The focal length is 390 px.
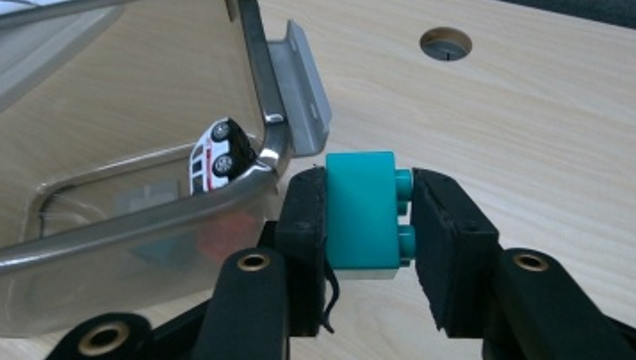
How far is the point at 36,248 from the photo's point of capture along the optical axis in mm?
147

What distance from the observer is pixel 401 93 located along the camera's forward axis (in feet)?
1.116

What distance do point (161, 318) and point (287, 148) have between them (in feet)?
0.554

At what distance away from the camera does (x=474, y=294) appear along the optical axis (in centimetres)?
7.4

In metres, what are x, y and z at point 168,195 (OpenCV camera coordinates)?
(-0.116, 0.012, 0.308)

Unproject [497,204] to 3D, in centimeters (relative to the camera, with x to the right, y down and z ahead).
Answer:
(13.1, 1.7, 27.6)

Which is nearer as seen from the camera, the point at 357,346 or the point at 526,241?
the point at 357,346

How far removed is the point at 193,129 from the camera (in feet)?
1.080

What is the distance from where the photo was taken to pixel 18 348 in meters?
0.261

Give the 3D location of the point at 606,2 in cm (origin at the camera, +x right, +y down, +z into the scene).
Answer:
(102.9, -63.3, 131.4)

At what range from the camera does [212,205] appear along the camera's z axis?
0.149m

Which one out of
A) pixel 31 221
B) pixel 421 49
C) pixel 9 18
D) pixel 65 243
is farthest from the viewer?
pixel 421 49

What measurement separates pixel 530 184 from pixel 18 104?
0.368 m

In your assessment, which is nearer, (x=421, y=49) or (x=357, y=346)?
(x=357, y=346)

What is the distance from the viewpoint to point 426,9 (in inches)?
15.64

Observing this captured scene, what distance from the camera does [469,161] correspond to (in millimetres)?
297

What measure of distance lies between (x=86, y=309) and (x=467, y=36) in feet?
1.256

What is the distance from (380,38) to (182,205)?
299 mm

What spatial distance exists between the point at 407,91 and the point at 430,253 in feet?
0.914

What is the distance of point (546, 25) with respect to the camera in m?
0.368

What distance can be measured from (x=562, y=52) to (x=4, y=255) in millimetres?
423

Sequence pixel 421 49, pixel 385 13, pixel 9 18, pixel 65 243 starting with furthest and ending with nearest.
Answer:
pixel 385 13, pixel 421 49, pixel 9 18, pixel 65 243
